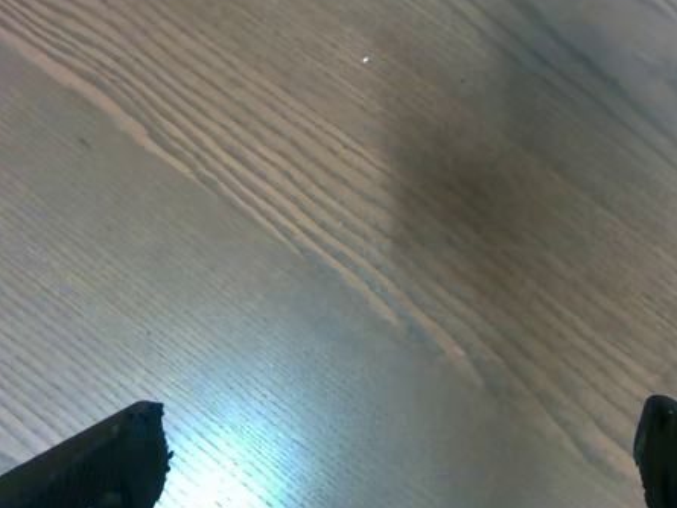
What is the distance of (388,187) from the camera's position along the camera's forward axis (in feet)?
1.031

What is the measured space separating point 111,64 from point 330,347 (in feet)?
0.747

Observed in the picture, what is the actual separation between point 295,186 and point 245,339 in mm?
99

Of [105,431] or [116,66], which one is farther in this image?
[116,66]

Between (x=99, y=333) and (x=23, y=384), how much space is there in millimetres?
50

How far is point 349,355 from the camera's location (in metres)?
0.302

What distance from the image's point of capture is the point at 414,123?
319 millimetres

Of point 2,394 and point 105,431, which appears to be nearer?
point 105,431

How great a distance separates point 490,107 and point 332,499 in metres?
0.265

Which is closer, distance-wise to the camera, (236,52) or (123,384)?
(123,384)

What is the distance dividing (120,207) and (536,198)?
26.2cm

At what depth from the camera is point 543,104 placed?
318 millimetres

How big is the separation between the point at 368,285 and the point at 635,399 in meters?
0.184

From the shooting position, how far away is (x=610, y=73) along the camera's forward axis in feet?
1.049

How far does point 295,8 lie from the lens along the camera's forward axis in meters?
0.331

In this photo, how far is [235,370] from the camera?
0.304 meters

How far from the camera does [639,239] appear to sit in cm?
30.5

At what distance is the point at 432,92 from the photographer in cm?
32.2

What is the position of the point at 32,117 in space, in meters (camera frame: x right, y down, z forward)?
(-0.189, -0.085, 0.326)

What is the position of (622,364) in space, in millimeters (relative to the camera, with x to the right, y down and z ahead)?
(181, 70, 296)

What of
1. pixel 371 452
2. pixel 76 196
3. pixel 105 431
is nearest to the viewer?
pixel 105 431

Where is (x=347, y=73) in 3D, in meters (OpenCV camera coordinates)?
(0.007, -0.118, 0.324)

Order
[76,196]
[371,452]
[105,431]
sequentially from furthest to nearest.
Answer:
[76,196] > [371,452] > [105,431]
